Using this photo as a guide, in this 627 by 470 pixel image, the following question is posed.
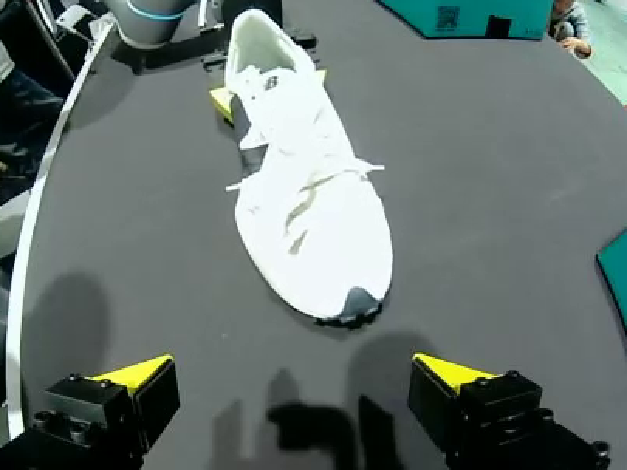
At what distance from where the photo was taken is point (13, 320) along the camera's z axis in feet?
0.849

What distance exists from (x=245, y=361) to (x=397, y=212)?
178 mm

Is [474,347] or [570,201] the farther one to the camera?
[570,201]

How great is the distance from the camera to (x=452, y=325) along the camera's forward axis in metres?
0.231

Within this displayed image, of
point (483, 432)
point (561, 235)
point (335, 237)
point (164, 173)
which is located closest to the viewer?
point (483, 432)

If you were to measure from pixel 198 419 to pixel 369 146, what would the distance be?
29.5 centimetres

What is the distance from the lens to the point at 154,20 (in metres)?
0.372

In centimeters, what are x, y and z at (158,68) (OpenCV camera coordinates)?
(-25.7, -28.6, 46.1)

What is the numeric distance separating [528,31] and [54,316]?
0.855 m

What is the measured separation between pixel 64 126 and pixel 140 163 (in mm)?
264

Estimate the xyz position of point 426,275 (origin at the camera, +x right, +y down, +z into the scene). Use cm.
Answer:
(9.2, 3.2, 25.3)

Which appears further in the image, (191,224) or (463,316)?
(191,224)

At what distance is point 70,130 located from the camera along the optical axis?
41.3 centimetres

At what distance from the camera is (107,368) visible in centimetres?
22.9

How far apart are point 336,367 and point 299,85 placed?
22.1 centimetres

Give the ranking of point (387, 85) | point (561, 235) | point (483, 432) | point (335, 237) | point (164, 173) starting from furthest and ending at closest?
point (387, 85), point (164, 173), point (561, 235), point (335, 237), point (483, 432)

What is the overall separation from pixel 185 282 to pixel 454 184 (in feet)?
0.867

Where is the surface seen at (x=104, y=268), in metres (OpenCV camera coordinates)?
(-0.208, 0.032, 0.279)

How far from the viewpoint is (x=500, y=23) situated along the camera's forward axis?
16.52 inches

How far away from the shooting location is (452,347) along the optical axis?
223 mm

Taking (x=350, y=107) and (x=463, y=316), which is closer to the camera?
(x=463, y=316)

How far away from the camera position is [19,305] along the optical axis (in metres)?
0.267

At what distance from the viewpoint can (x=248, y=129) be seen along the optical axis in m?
0.243
